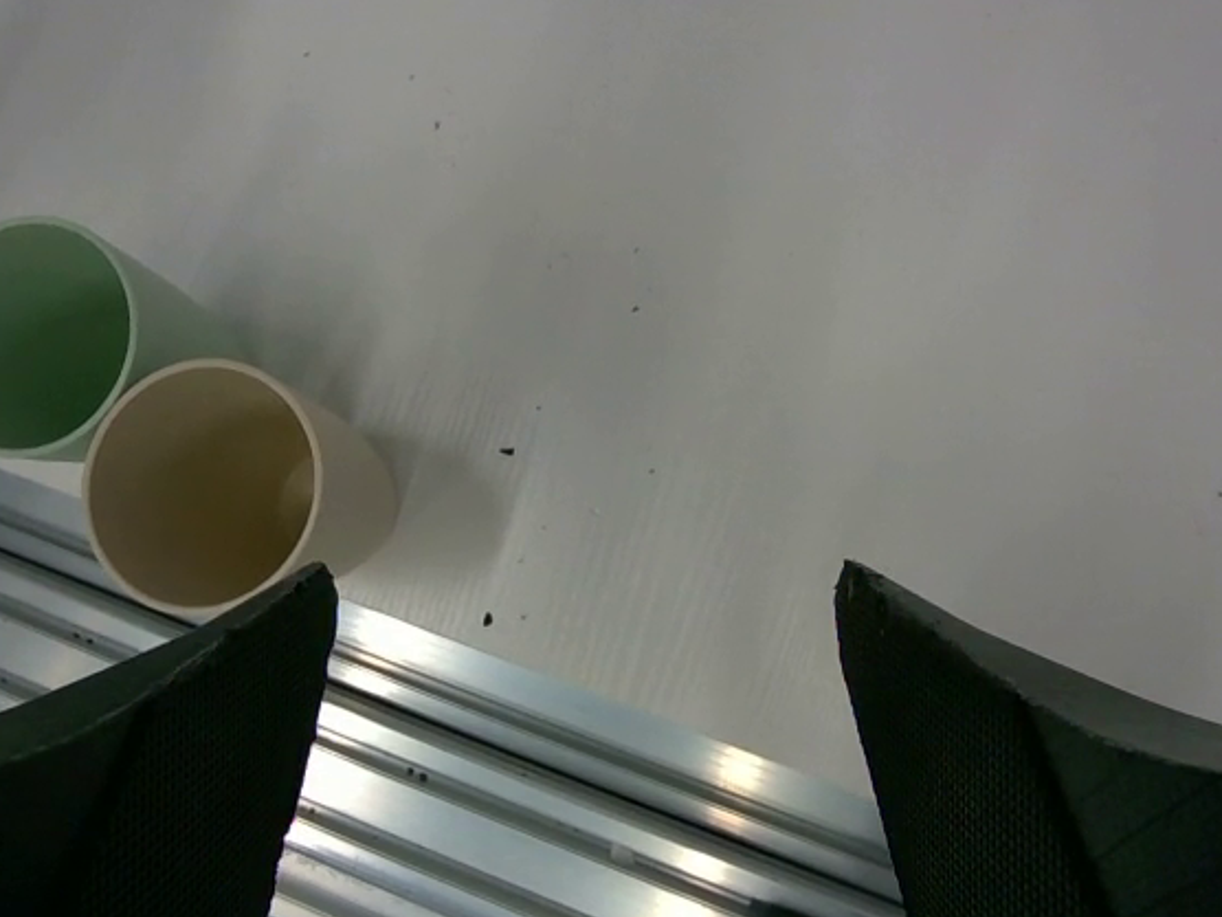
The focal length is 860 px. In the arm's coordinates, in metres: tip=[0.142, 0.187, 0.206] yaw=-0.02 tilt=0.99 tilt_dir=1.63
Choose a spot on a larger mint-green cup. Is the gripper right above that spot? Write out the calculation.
Larger mint-green cup: pixel (40, 324)
Spot straight below the gripper: (646, 575)
Offset right in the picture ≈ -0.213 m
Offset up in the picture ≈ 0.091 m
Picture right, in the arm's axes = (cos(yaw), sin(yaw)) = (cos(-0.02), sin(-0.02)) = (1.000, -0.020)
Picture up, in the arm's axes = (-sin(yaw), cos(yaw)) = (0.020, 1.000)
Move = offset right × picture right + offset up × picture up = -0.213 × (1.000, -0.020) + 0.091 × (0.020, 1.000) = (-0.211, 0.095) m
Goal = tip + move = (0.142, 0.187) + (-0.211, 0.095) = (-0.069, 0.282) m
Distance to move = √((-0.211)² + 0.095²) = 0.231 m
Lined up (within 0.02 m)? 0.231 ≥ 0.02, so no
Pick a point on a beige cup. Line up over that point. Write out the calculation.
Beige cup: pixel (223, 482)
Spot straight below the gripper: (646, 575)
Offset right in the picture ≈ -0.155 m
Offset up in the picture ≈ 0.035 m
Picture right, in the arm's axes = (cos(yaw), sin(yaw)) = (cos(-0.02), sin(-0.02)) = (1.000, -0.020)
Picture up, in the arm's axes = (-sin(yaw), cos(yaw)) = (0.020, 1.000)
Move = offset right × picture right + offset up × picture up = -0.155 × (1.000, -0.020) + 0.035 × (0.020, 1.000) = (-0.154, 0.038) m
Goal = tip + move = (0.142, 0.187) + (-0.154, 0.038) = (-0.012, 0.225) m
Distance to move = √((-0.154)² + 0.038²) = 0.159 m
Lined up before the move (within 0.02 m)? 0.159 ≥ 0.02, so no
